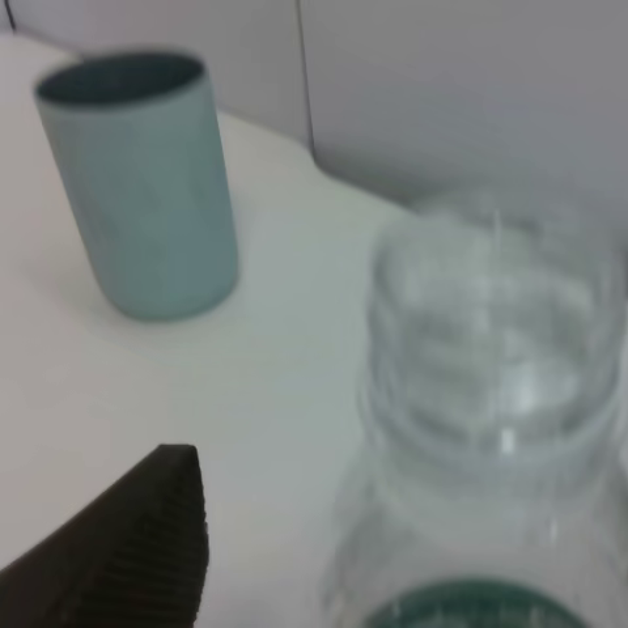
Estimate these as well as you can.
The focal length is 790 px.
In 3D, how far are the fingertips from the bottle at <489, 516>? ~16.2 cm
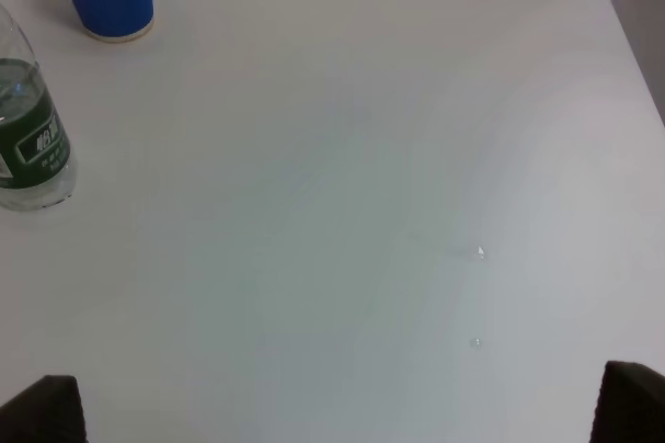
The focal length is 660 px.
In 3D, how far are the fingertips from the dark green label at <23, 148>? ~34.4 cm
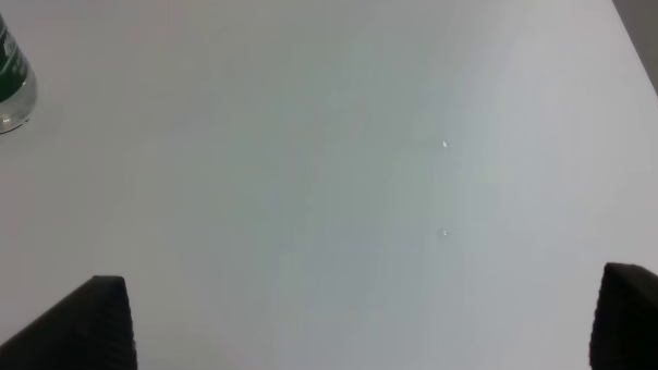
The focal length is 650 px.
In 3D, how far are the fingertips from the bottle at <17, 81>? ~37.8 cm
